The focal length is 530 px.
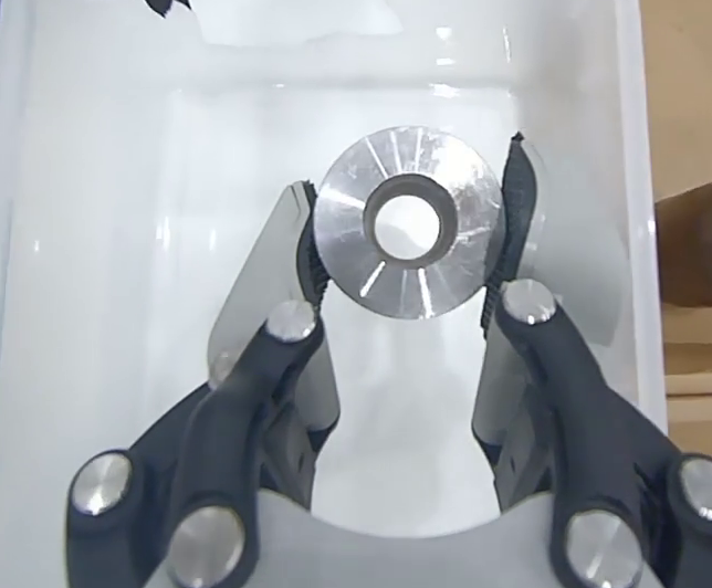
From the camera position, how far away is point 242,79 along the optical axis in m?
0.244

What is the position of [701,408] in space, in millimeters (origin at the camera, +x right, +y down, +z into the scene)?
(114, 40, 171)

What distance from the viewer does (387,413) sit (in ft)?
0.812

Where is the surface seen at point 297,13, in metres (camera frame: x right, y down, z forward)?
(-0.024, -0.102, 0.183)

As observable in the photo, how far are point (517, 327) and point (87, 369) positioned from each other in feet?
0.729

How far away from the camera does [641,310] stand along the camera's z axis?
0.144 metres

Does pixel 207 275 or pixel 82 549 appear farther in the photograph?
pixel 207 275

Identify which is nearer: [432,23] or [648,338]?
[648,338]

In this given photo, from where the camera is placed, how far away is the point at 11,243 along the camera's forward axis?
16.9 centimetres

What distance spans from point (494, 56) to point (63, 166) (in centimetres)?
17.4

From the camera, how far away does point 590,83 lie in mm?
166

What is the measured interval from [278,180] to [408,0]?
0.108 meters

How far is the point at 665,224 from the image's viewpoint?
200 mm

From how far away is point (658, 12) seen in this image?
22.7 cm

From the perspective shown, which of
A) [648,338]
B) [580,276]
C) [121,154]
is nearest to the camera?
[580,276]

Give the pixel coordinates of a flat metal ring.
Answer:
(408, 291)

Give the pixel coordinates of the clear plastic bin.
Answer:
(632,86)

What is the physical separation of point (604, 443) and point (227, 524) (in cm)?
4.7

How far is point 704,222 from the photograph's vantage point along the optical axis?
6.75 inches
